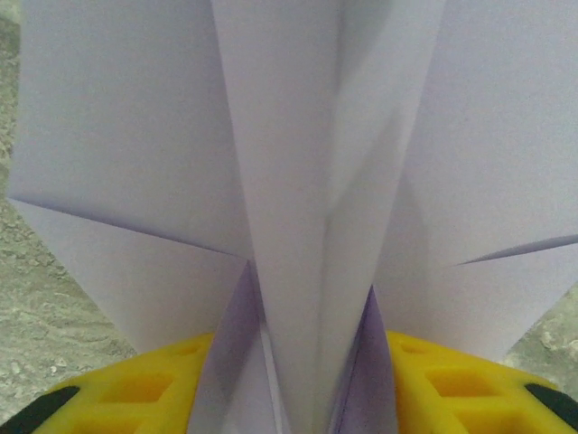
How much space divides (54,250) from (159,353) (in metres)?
0.04

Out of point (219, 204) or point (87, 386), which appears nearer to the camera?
point (87, 386)

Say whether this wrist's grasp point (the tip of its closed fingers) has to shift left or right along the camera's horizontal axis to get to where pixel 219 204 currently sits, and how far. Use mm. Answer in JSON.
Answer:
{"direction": "left", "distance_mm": 19}

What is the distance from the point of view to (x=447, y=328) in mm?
89

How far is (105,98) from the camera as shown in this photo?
3.06 inches

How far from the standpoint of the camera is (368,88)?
0.08 m

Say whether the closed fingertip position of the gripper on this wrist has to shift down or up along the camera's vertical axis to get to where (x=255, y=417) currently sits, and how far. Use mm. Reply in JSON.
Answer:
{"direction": "down", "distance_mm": 19}

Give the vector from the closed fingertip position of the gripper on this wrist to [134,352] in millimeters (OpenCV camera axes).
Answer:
(-45, 2, 4)

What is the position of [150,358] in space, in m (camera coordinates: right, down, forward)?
(-0.030, 0.030, 0.074)

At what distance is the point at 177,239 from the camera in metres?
0.09

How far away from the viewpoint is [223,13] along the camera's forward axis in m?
0.07

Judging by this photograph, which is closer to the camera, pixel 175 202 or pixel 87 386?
pixel 87 386

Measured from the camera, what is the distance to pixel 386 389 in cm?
7.2

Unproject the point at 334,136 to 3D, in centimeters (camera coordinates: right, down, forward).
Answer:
(0.9, -1.8, 7.8)

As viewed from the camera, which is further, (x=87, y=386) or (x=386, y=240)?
(x=386, y=240)

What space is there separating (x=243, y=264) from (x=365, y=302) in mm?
32

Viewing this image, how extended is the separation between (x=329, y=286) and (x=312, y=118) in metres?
0.04

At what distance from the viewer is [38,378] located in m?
0.10

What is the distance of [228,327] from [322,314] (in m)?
0.02

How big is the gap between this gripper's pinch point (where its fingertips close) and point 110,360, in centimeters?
5.3

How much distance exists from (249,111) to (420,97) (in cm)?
3.8

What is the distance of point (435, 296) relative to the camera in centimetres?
8.8

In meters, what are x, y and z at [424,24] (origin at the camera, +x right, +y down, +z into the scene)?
(0.027, -0.040, 0.073)

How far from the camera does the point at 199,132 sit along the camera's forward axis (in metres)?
0.08

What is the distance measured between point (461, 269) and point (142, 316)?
8.1 centimetres
